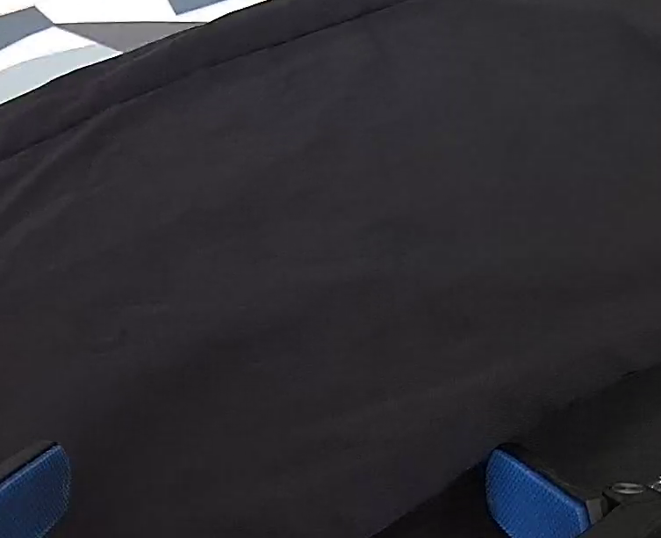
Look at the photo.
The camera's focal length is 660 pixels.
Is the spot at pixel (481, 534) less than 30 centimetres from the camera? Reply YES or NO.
YES
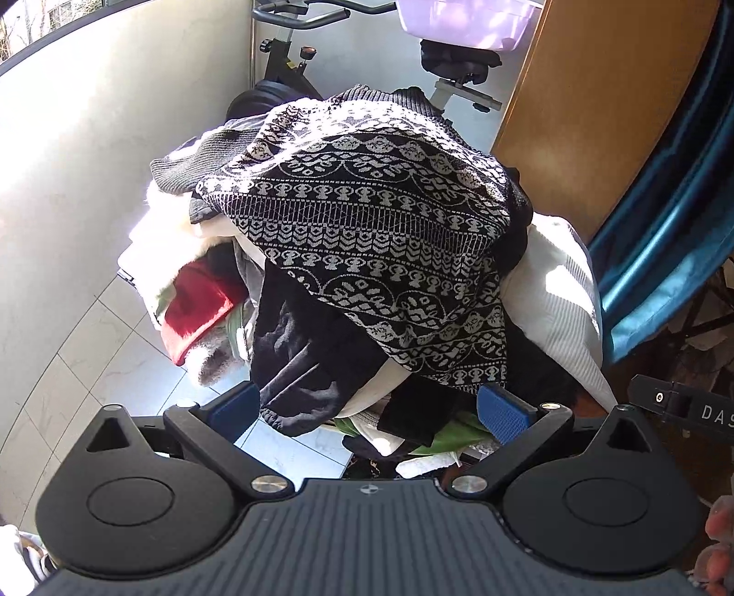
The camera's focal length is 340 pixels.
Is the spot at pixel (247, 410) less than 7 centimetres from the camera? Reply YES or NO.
NO
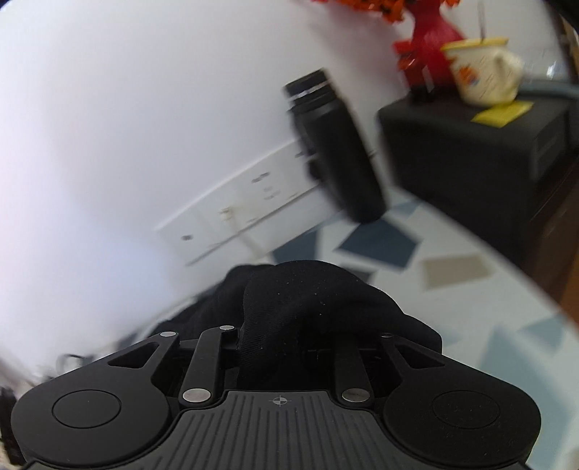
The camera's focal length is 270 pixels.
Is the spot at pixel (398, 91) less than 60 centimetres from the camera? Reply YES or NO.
YES
